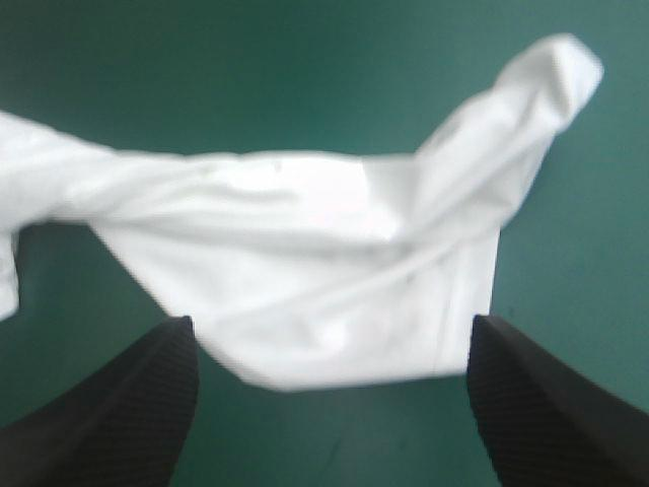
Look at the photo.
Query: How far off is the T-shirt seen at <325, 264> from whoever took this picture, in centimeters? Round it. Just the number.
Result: 31
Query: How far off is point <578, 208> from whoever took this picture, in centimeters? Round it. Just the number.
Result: 29
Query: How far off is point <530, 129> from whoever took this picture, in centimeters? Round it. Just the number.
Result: 29
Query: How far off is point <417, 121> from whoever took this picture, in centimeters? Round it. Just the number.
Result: 32
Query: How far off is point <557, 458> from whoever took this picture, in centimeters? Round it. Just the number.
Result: 8
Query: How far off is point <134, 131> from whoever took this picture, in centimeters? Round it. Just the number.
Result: 37
